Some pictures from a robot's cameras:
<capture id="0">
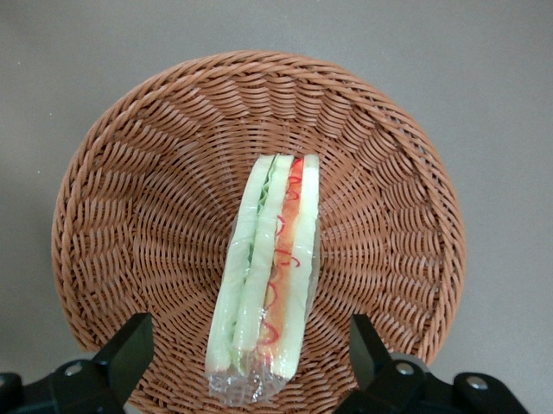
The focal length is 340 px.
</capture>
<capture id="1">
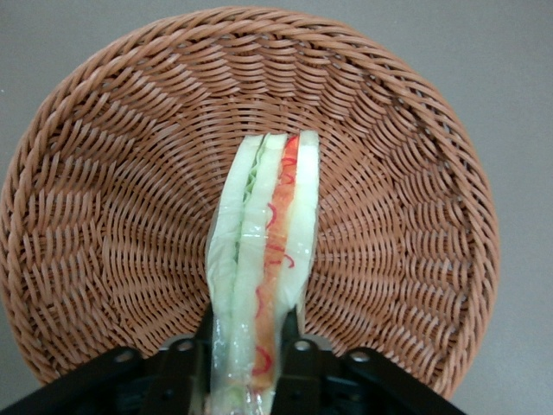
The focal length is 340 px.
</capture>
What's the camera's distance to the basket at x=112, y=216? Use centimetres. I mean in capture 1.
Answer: 23.4cm
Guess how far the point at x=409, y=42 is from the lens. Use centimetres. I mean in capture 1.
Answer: 23.0cm
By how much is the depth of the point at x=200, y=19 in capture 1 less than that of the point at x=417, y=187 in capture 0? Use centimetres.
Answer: 5.6cm
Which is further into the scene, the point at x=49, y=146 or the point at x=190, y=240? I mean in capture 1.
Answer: the point at x=190, y=240
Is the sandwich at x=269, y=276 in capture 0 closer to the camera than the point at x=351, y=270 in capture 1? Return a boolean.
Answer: true
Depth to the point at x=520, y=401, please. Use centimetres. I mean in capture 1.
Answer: 26.8cm
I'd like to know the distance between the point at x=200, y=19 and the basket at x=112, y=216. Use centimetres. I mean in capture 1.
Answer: 14.1cm
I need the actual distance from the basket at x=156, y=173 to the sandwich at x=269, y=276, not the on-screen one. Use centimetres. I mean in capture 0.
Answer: 14.7cm
